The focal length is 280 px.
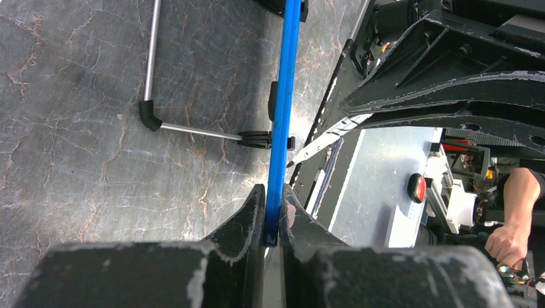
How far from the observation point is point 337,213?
45.8 cm

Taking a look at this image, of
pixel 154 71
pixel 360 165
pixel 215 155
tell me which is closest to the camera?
pixel 154 71

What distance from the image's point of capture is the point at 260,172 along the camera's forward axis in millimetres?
328

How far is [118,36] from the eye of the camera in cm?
21.0

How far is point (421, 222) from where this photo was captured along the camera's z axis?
82.1 cm

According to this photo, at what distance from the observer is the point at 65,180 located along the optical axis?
0.194m

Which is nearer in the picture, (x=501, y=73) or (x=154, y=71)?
(x=501, y=73)

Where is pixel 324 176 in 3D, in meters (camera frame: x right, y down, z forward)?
(0.078, 0.033, 0.424)

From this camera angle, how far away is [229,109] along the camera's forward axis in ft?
0.947

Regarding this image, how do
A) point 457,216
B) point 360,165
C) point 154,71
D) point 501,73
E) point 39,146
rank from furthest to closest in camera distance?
point 457,216
point 360,165
point 154,71
point 39,146
point 501,73

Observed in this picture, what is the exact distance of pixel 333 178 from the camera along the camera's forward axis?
441mm

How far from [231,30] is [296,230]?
0.248 meters

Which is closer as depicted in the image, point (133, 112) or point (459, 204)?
point (133, 112)

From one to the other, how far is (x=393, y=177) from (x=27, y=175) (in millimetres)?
614

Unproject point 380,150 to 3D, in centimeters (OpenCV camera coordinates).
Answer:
(21.6, -0.8, 56.2)

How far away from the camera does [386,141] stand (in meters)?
0.578

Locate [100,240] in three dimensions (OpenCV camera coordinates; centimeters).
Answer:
(-12.9, 6.5, 21.3)

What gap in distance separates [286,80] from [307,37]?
0.295m

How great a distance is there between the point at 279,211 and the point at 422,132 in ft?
2.493

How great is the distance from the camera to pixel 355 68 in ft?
1.523

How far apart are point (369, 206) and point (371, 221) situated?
0.035 m

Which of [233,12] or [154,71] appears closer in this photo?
[154,71]

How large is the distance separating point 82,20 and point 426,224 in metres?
1.047
